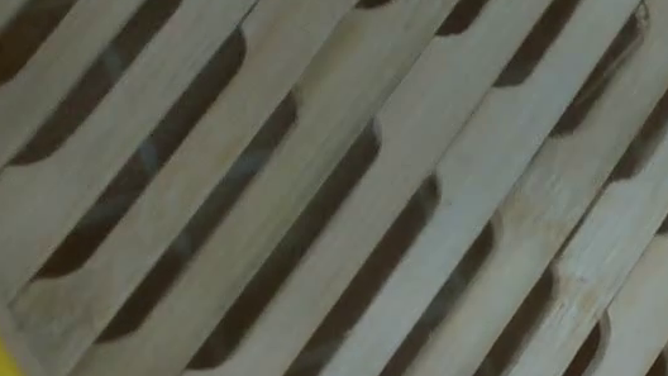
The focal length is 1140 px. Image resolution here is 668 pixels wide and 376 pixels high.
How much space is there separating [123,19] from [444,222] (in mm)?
64

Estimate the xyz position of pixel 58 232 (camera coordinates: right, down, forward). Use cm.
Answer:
(-4.4, 0.7, 19.6)

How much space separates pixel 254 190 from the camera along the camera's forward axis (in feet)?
0.661

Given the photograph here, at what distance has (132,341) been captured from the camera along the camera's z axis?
19.5cm

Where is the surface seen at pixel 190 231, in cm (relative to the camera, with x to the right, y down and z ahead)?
(-2.4, 0.8, 20.2)

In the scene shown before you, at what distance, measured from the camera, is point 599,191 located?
0.697 ft

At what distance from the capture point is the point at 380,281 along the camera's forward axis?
0.677 feet

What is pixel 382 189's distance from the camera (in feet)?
0.673

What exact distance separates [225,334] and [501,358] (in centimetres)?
5.0

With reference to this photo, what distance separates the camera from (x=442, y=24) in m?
0.213

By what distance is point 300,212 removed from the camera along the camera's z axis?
20.3 cm

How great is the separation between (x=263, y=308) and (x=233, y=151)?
1.10 inches

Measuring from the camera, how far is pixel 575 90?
21.3cm

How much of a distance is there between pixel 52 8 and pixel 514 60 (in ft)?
0.265

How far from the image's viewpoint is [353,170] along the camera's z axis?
20.7 cm

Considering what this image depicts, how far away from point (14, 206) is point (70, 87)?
0.070 feet

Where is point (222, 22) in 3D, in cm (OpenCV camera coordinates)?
(-1.9, -2.8, 20.3)

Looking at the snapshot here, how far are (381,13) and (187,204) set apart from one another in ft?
0.159
